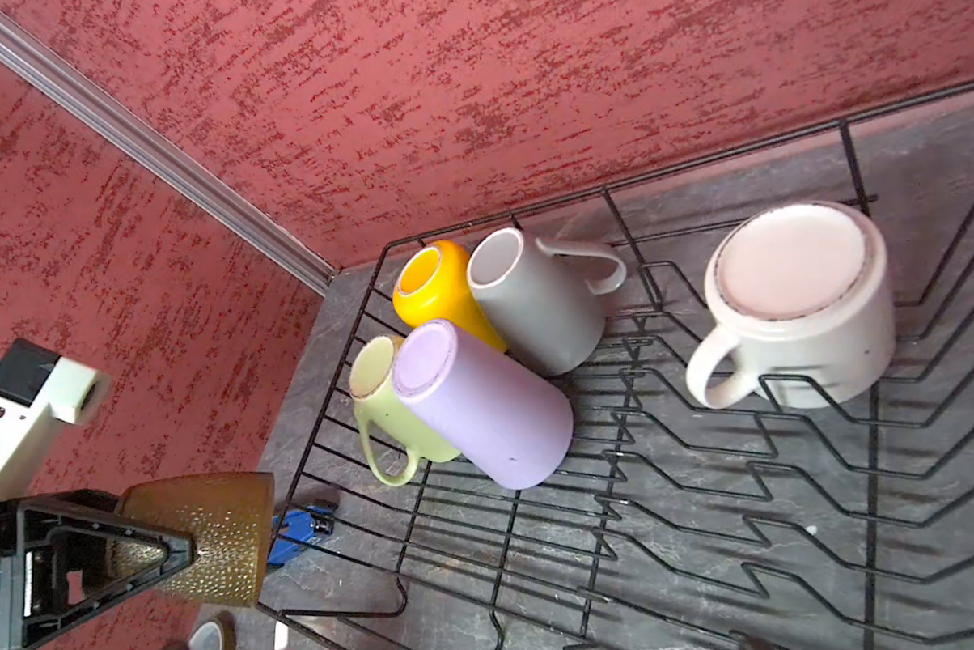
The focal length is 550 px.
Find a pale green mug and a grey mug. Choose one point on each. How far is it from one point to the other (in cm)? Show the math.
Pale green mug: pixel (379, 408), depth ≈ 44.0 cm
Grey mug: pixel (536, 300), depth ≈ 40.0 cm
Gap in the image plane ≈ 14.3 cm
Depth gap = 44.0 − 40.0 = 4.0 cm
Total distance = √(gap in the image plane² + depth gap²) = √(14.3² + 4.0²) = 14.8 cm
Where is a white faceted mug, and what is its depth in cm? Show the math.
Position in the image: (800, 300)
Edge pixels: (790, 406), (792, 204)
Apparent size = √((792 − 790)² + (406 − 204)²) = 202 px
True size ≈ 10.6 cm
Depth = focal length × true size ÷ apparent size = 550 × 10.6 ÷ 202 = 28.9 cm
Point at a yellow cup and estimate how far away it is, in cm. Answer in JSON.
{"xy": [434, 293], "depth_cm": 45.4}
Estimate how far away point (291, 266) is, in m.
0.870
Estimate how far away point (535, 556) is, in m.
0.423
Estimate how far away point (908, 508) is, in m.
0.295
